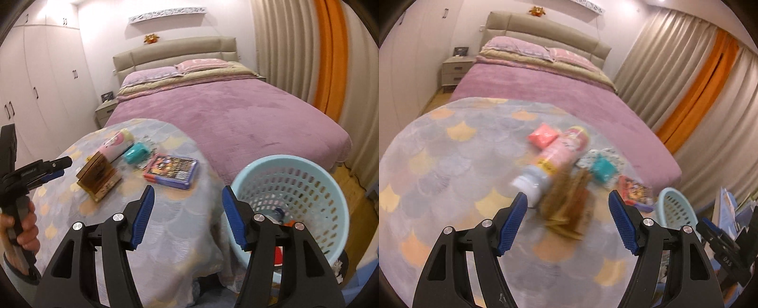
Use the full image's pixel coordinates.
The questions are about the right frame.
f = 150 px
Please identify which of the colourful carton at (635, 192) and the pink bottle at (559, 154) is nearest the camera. The pink bottle
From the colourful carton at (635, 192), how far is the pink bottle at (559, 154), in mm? 171 mm
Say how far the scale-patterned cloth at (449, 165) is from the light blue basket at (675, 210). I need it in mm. 666 mm
